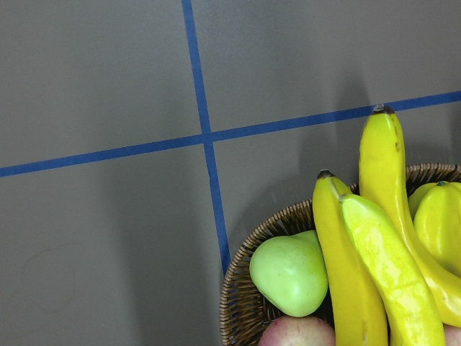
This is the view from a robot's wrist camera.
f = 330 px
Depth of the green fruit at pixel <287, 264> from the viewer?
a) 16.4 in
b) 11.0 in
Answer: b) 11.0 in
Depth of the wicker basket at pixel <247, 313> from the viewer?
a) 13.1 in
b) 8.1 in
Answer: a) 13.1 in
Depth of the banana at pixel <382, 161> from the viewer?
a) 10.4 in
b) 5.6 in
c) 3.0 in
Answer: a) 10.4 in
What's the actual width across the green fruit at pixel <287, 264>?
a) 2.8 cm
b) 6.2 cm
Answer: b) 6.2 cm
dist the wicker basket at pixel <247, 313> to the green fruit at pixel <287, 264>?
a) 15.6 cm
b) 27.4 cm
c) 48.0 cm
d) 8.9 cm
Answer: d) 8.9 cm
